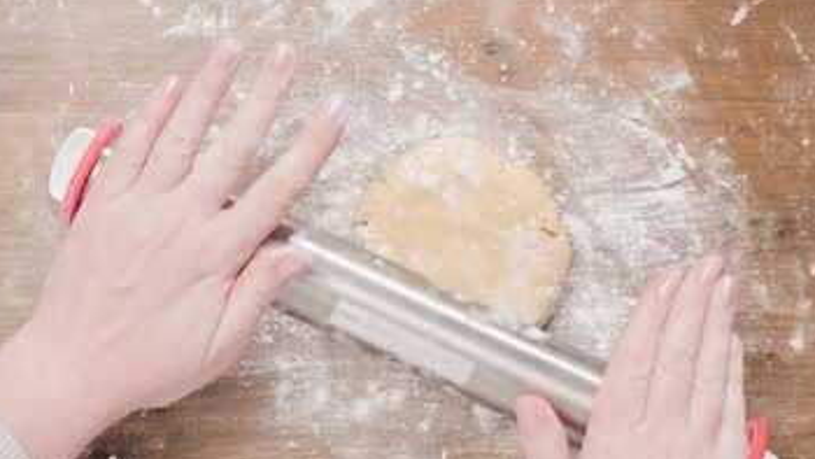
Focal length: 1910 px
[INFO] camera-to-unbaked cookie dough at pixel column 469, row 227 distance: 98.7 centimeters
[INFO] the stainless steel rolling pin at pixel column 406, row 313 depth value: 93.1 centimeters
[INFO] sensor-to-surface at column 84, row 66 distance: 99.6 centimeters
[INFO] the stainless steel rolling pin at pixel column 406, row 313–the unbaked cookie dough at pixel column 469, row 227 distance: 7.6 centimeters
